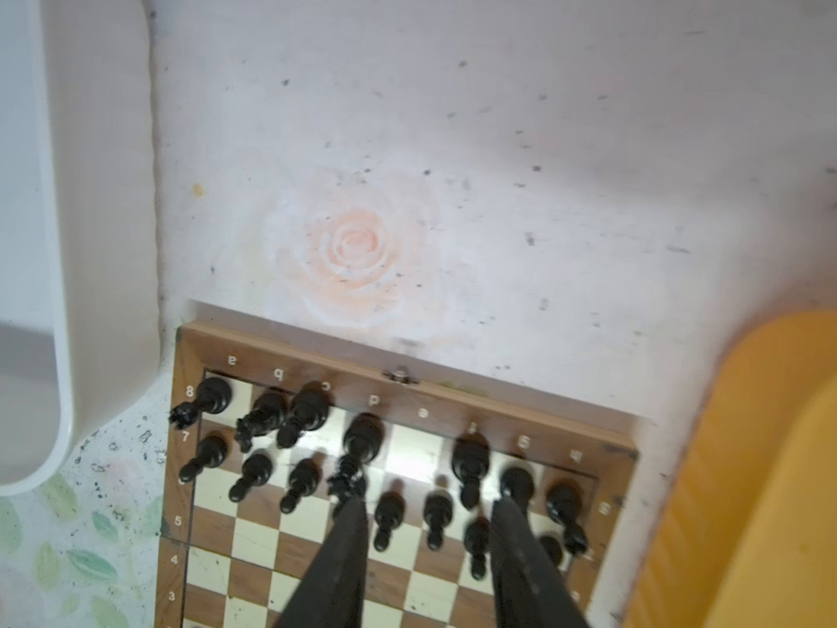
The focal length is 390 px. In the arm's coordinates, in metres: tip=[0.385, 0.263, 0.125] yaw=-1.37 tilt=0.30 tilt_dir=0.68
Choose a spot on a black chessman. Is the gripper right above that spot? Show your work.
Black chessman: at (211, 399)
Spot straight below the gripper: (456, 352)
Offset right in the image ≈ -0.121 m
Offset up in the image ≈ -0.019 m
Image right, in the arm's axes = (cos(yaw), sin(yaw)) = (cos(-1.37), sin(-1.37)) = (0.199, -0.980)
Image up, in the arm's axes = (-sin(yaw), cos(yaw)) = (0.980, 0.199)
Move = offset right · image right + offset up · image up = -0.121 · (0.199, -0.980) + (-0.019) · (0.980, 0.199) = (-0.043, 0.115) m
New position = tip + move = (0.385, 0.263) + (-0.043, 0.115) = (0.342, 0.378) m
Distance to move = √((-0.043)² + 0.115²) = 0.123 m
Lined up (within 0.02 m)? 0.123 ≥ 0.02, so no
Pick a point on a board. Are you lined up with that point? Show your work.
Board: at (234, 550)
Spot straight below the gripper: (456, 352)
Offset right in the image ≈ -0.124 m
Offset up in the image ≈ -0.111 m
Image right, in the arm's axes = (cos(yaw), sin(yaw)) = (cos(-1.37), sin(-1.37)) = (0.199, -0.980)
Image up, in the arm's axes = (-sin(yaw), cos(yaw)) = (0.980, 0.199)
Move = offset right · image right + offset up · image up = -0.124 · (0.199, -0.980) + (-0.111) · (0.980, 0.199) = (-0.133, 0.099) m
New position = tip + move = (0.385, 0.263) + (-0.133, 0.099) = (0.252, 0.362) m
Distance to move = √((-0.133)² + 0.099²) = 0.166 m
Lined up (within 0.02 m)? 0.166 ≥ 0.02, so no
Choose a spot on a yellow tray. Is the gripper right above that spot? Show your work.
Yellow tray: at (833, 514)
Spot straight below the gripper: (456, 352)
Offset right in the image ≈ 0.188 m
Offset up in the image ≈ -0.069 m
Image right, in the arm's axes = (cos(yaw), sin(yaw)) = (cos(-1.37), sin(-1.37)) = (0.199, -0.980)
Image up, in the arm's axes = (-sin(yaw), cos(yaw)) = (0.980, 0.199)
Move = offset right · image right + offset up · image up = 0.188 · (0.199, -0.980) + (-0.069) · (0.980, 0.199) = (-0.030, -0.198) m
New position = tip + move = (0.385, 0.263) + (-0.030, -0.198) = (0.355, 0.065) m
Distance to move = √((-0.030)² + (-0.198)²) = 0.200 m
Lined up (within 0.02 m)? 0.200 ≥ 0.02, so no
